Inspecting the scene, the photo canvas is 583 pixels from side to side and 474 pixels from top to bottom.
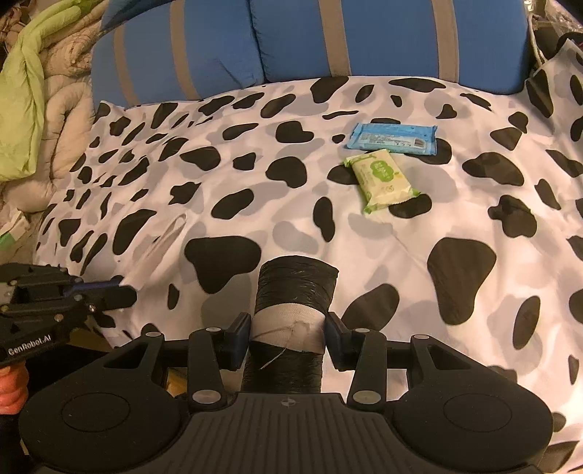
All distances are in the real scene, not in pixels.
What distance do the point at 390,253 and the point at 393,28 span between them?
1.434 feet

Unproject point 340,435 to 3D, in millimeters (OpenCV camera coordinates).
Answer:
(10, 35, 44)

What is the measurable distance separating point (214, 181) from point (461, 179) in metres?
0.345

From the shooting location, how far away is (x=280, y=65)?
0.505 m

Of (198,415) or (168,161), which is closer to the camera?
(198,415)

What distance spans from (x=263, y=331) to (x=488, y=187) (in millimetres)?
306

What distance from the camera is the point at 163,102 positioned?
63.0 cm

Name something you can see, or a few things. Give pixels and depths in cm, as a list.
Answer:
- cow-print bed cover [401,263]: 24.5 cm

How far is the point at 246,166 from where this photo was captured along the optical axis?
1.324ft

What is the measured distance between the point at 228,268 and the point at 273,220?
0.078 metres

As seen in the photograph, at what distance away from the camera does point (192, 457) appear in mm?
36

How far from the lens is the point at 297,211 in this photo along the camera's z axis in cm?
32.1

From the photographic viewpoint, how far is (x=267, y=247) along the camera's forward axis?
0.995 feet

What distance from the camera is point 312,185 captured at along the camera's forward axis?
0.340 meters

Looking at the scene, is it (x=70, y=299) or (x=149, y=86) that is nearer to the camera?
(x=70, y=299)

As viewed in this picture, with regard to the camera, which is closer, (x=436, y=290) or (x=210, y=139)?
(x=436, y=290)

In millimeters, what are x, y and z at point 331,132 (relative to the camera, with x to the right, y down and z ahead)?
(69, -193, 403)

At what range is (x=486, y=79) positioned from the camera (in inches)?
13.26
